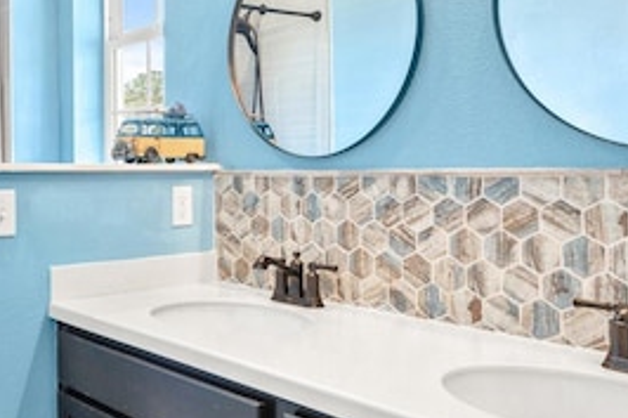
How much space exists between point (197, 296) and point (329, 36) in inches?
29.2

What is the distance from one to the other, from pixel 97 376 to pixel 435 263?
2.55 ft

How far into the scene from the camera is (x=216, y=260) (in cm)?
202

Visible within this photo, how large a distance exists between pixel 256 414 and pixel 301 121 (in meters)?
0.84

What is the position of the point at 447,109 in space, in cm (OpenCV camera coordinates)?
(27, -21, 153)

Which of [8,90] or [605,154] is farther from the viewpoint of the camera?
[8,90]

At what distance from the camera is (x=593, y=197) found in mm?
1335

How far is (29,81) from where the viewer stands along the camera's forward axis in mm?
2610

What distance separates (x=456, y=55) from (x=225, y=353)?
2.57 ft

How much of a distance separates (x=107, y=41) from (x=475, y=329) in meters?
1.89

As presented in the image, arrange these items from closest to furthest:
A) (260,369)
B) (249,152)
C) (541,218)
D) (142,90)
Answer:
(260,369)
(541,218)
(249,152)
(142,90)

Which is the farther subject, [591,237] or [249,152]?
[249,152]

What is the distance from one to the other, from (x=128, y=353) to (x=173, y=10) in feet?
3.88

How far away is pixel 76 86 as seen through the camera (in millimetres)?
2620

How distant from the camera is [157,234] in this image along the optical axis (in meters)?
1.87

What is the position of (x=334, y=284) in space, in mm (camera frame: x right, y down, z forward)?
(37, 180, 1747)

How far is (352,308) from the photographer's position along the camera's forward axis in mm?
1688

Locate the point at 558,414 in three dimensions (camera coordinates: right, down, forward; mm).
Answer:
(383, 330, 1255)

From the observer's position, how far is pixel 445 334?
58.0 inches

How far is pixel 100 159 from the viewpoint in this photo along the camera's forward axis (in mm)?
2687

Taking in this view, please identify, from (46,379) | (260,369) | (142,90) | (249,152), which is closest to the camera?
(260,369)

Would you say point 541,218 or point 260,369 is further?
point 541,218

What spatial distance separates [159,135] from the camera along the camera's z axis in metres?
1.96
